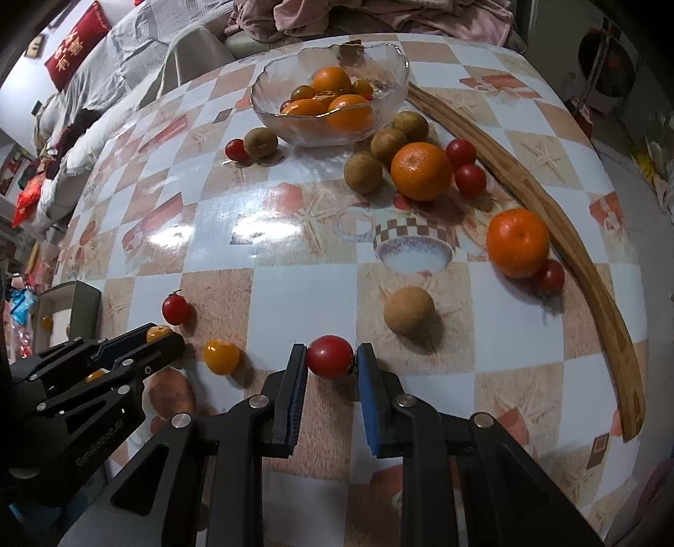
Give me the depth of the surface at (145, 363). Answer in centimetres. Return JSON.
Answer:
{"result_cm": 11.6}
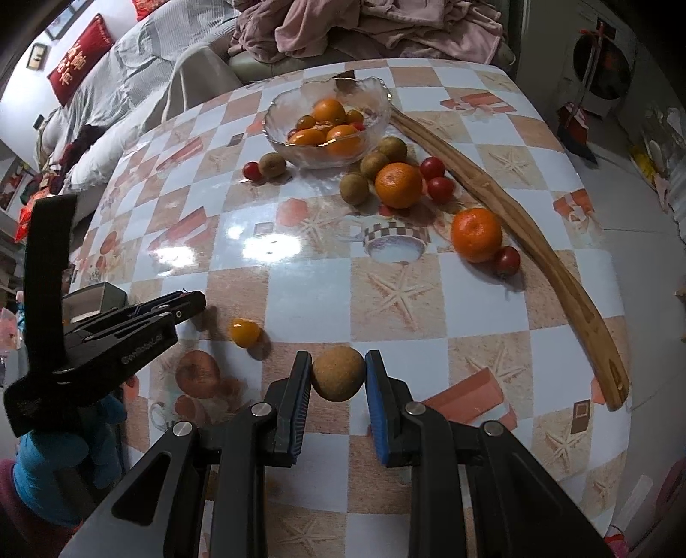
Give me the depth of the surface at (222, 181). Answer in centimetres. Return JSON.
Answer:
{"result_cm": 26.2}
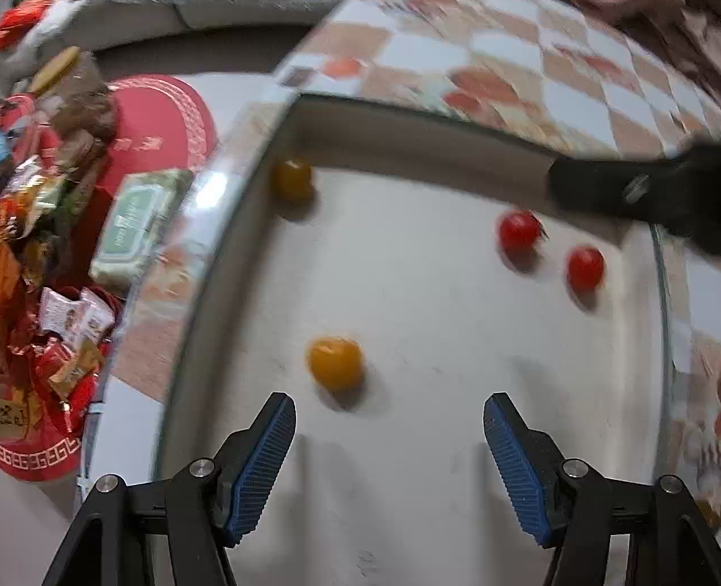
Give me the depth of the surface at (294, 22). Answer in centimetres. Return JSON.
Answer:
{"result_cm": 84.1}
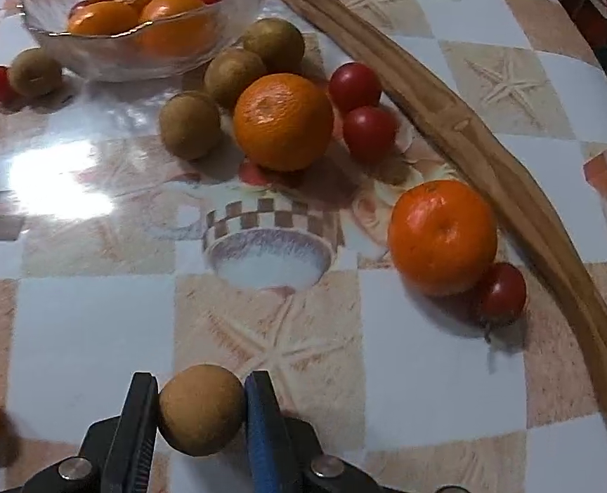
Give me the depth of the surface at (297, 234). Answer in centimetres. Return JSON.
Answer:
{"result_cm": 16.0}
